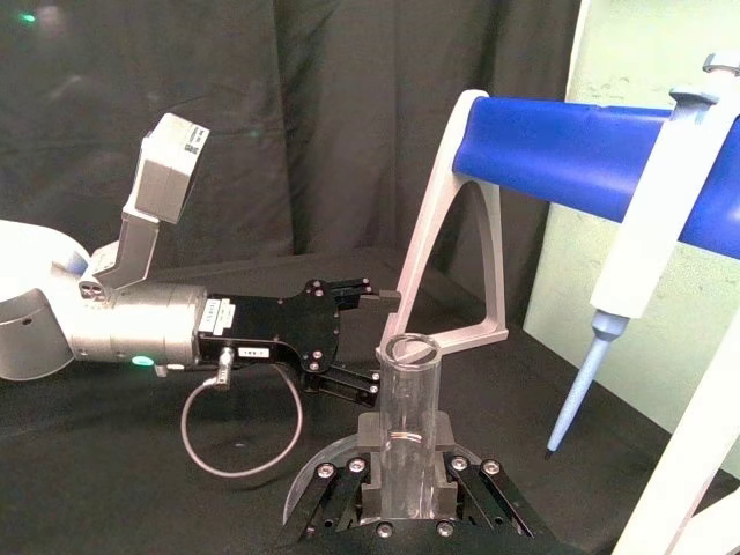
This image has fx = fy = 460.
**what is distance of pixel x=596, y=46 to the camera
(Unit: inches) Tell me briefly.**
29.2 inches.

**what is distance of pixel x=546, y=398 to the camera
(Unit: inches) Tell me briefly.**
17.9 inches.

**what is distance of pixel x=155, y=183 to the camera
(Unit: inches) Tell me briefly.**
8.8 inches.

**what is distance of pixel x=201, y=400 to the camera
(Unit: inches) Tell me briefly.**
16.6 inches.

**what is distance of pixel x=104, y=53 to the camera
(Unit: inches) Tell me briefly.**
23.1 inches.

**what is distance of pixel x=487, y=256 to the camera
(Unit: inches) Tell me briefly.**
19.8 inches.

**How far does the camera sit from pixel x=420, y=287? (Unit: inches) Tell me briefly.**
The camera is 26.9 inches from pixel x=420, y=287.

